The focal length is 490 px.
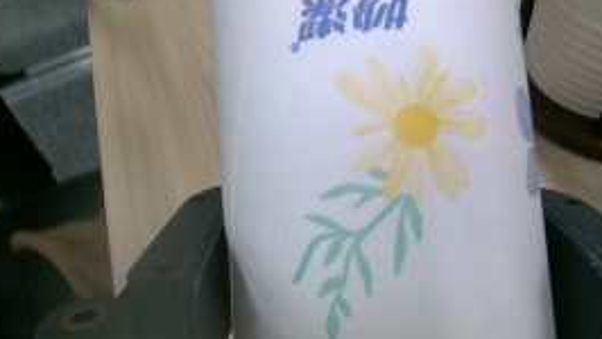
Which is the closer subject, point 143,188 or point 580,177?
point 580,177

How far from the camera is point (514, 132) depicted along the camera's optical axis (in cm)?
6.1

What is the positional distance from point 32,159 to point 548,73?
1.480 feet

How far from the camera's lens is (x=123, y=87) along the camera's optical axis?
0.28m

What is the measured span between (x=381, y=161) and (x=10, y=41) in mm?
1678

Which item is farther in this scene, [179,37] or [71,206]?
[71,206]

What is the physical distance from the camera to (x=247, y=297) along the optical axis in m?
0.07

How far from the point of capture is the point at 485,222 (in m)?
0.06

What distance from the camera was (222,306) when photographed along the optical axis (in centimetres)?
7.2

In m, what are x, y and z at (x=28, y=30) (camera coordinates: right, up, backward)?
(-0.779, 0.398, -1.479)

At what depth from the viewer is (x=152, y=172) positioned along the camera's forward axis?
0.24 metres

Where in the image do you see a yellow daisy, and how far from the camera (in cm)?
(390, 190), 5.6 cm

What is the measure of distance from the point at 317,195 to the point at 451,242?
16 millimetres

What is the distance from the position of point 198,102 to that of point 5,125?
26.9 centimetres

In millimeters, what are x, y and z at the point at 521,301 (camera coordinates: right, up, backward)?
(27, -16, -58)

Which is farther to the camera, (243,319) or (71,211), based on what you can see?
(71,211)

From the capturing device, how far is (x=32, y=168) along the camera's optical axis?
0.48m

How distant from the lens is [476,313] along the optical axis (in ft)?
0.18
